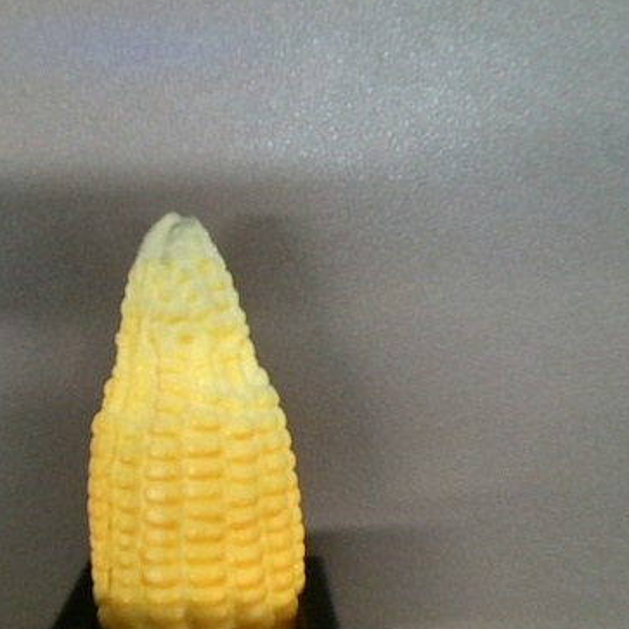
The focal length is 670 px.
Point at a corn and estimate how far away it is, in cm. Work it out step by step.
Pixel: (194, 492)
Edges: (90, 491), (297, 482)
Span in the image = √((297 − 90)² + (491 − 482)²) = 207 px
Actual span ≈ 3.9 cm
Distance from the camera = focal length × actual span ÷ span in the image = 670 × 3.9 ÷ 207 = 12.6 cm
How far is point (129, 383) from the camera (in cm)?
11.9
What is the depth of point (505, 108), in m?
0.14
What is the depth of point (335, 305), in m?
0.14
